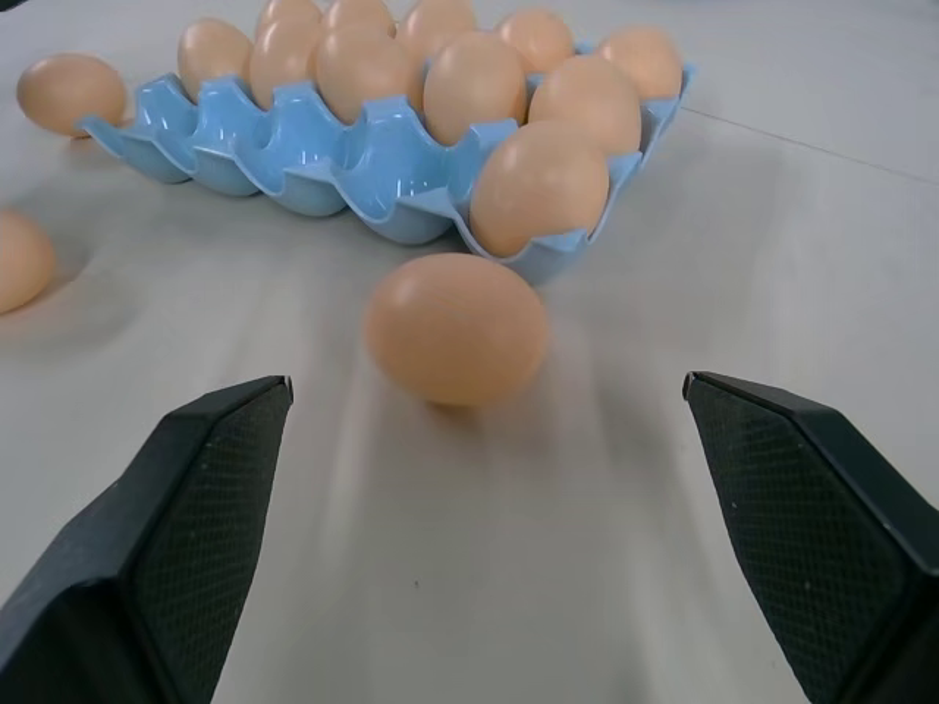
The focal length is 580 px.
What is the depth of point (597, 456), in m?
0.146
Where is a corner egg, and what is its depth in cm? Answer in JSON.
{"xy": [454, 327], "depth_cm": 14.2}
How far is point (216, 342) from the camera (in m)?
0.192
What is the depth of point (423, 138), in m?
0.223
